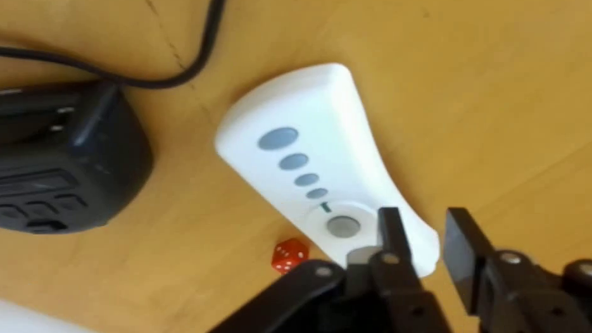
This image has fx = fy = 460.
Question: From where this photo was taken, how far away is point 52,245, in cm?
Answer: about 30.2 cm

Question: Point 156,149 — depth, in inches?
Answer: about 9.2 in

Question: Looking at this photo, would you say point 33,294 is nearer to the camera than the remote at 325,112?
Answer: nope

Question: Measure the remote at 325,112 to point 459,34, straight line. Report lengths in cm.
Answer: about 5.8 cm

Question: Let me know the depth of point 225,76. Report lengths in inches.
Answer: about 7.8 in

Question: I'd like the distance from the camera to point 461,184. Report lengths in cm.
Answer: about 22.5 cm

